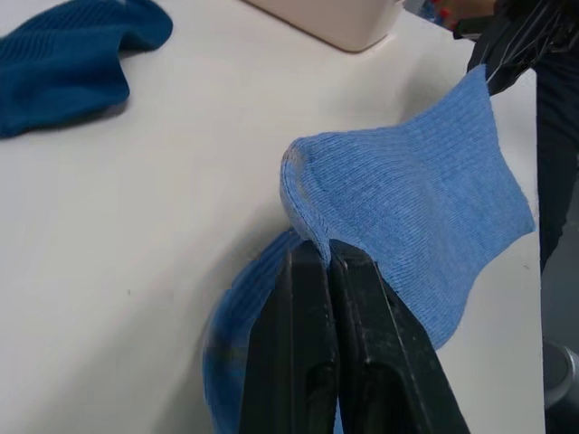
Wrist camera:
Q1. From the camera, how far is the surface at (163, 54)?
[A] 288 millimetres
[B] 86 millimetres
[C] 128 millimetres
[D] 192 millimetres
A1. [A]

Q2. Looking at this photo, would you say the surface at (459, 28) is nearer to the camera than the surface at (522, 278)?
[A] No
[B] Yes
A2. [A]

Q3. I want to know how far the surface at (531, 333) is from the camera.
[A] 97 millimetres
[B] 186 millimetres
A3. [B]

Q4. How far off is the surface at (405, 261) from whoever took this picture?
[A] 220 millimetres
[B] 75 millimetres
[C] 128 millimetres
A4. [C]

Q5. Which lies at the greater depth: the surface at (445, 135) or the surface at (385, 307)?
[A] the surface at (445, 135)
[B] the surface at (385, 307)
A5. [A]

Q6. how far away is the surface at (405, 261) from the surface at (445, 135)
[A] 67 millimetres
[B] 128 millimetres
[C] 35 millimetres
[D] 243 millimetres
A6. [A]

